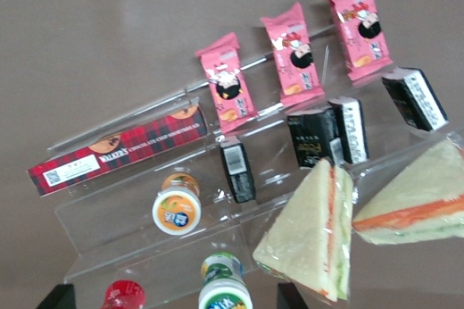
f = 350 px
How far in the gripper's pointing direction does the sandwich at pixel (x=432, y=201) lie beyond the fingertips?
18.1 cm
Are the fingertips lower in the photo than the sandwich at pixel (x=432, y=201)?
Yes
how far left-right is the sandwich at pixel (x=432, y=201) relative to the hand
Right: 23.5 cm
